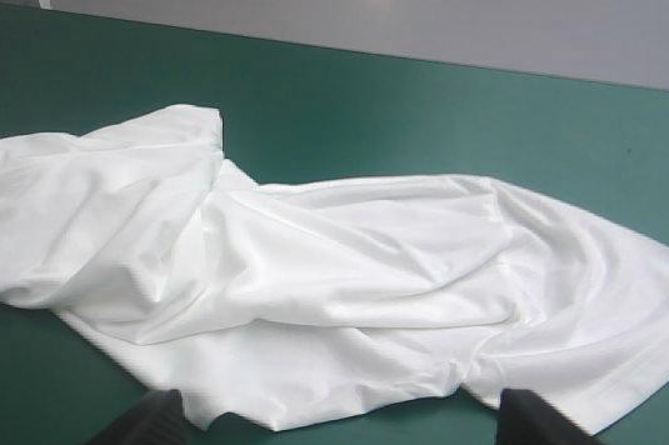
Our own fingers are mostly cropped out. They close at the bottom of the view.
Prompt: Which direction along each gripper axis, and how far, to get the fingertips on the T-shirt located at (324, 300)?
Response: Left: 0.6 cm; down: 7.7 cm; forward: 24.3 cm

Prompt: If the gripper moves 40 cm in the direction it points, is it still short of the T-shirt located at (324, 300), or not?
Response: No

